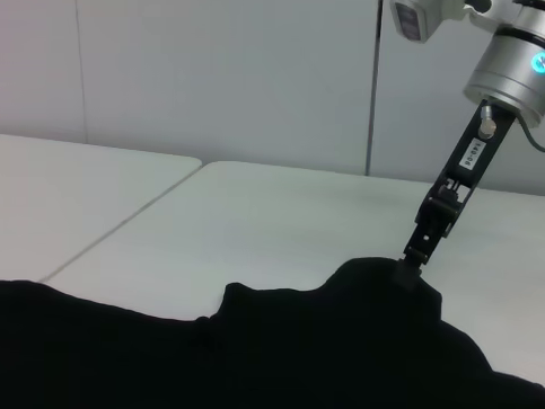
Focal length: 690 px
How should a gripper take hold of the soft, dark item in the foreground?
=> Pinch a raised fold gently
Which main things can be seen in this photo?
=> Robot arm with gripper, black fabric, white table, pale wall
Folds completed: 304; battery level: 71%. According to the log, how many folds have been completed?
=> 304 folds have been completed.
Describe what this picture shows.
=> A robot arm reaches down from the upper right to a heap of black fabric on a white surface, with a pale panelled wall behind.
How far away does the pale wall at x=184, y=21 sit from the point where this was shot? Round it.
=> Roughly 84 cm from the viewpoint.
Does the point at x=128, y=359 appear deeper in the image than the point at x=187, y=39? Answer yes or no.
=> no
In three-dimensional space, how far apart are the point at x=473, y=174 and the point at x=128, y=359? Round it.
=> About 26 cm, straight-line.
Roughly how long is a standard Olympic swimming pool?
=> 50 metres
